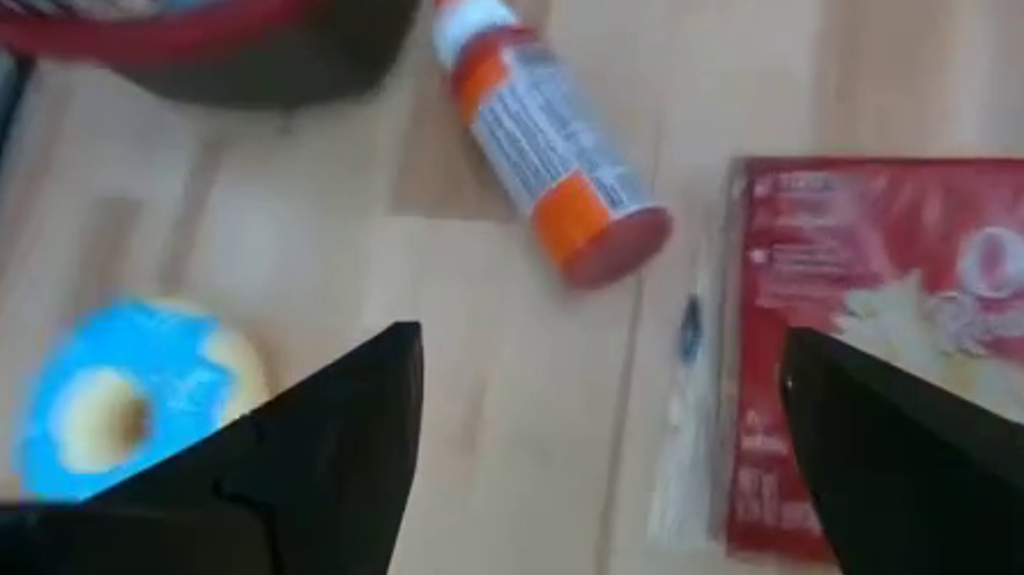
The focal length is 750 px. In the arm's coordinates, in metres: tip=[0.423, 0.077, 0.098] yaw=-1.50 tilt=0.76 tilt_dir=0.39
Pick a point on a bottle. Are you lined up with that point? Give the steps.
Bottle: pixel (592, 212)
Spot straight below the gripper: (683, 427)
Error right in the image ~ -0.016 m
Error up in the image ~ 0.051 m
Image right, in the arm's axes = (cos(yaw), sin(yaw)) = (cos(-1.50), sin(-1.50)) = (0.071, -0.997)
Image up, in the arm's axes = (-sin(yaw), cos(yaw)) = (0.997, 0.071)
Move = error right * image right + error up * image up = -0.016 * (0.071, -0.997) + 0.051 * (0.997, 0.071) = (0.050, 0.020) m
Target = tip + move = (0.423, 0.077) + (0.050, 0.020) = (0.473, 0.097) m
Distance to move = sqrt(0.050**2 + 0.020**2) = 0.054 m
Lined up (within 0.02 m)? 0.054 >= 0.02, so no
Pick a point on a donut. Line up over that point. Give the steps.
Donut: pixel (153, 378)
Spot straight below the gripper: (683, 427)
Error right in the image ~ -0.156 m
Error up in the image ~ 0.015 m
Image right, in the arm's axes = (cos(yaw), sin(yaw)) = (cos(-1.50), sin(-1.50)) = (0.071, -0.997)
Image up, in the arm's axes = (-sin(yaw), cos(yaw)) = (0.997, 0.071)
Move = error right * image right + error up * image up = -0.156 * (0.071, -0.997) + 0.015 * (0.997, 0.071) = (0.004, 0.157) m
Target = tip + move = (0.423, 0.077) + (0.004, 0.157) = (0.427, 0.234) m
Distance to move = sqrt(0.004**2 + 0.157**2) = 0.157 m
Already lined up (within 0.02 m)? 0.157 >= 0.02, so no
